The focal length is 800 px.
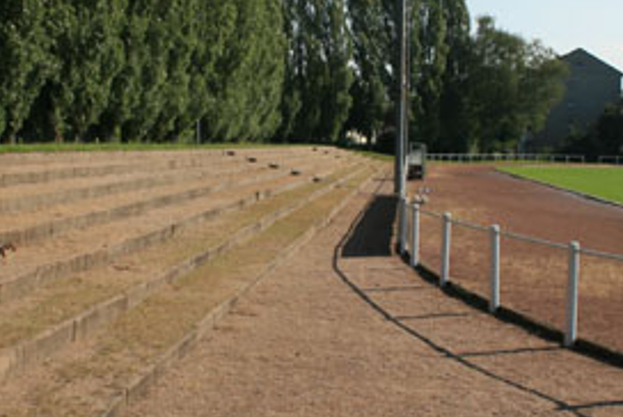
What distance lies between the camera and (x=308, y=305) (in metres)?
10.5

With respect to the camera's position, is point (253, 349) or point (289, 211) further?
point (289, 211)

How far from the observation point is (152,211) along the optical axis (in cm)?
1515

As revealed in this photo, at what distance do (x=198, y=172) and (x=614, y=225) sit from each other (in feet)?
40.2

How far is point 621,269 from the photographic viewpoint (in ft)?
51.1

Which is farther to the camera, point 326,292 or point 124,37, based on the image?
point 124,37

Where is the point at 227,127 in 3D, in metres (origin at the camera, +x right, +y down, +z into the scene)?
(-4.08, -3.94, 38.52)

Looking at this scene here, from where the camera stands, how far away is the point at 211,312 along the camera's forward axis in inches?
349

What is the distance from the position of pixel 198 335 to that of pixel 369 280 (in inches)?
203

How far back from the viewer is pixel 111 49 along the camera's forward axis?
75.6ft

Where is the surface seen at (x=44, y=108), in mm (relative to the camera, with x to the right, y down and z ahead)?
(-7486, -2792, 22025)

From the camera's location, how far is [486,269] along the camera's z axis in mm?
14807

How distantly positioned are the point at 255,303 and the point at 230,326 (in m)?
1.39

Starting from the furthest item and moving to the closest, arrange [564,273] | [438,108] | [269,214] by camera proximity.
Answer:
1. [438,108]
2. [269,214]
3. [564,273]

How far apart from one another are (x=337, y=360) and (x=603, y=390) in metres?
2.42

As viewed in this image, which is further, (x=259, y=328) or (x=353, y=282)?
(x=353, y=282)

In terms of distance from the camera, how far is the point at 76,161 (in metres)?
16.6

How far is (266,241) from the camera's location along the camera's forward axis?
15.3 m

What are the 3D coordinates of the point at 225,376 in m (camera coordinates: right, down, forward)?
(-0.76, 1.47, 7.05)

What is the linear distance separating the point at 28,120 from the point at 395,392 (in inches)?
716

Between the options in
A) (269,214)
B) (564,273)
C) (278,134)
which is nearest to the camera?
(564,273)

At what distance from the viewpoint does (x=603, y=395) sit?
7.25m

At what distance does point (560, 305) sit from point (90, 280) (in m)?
6.69
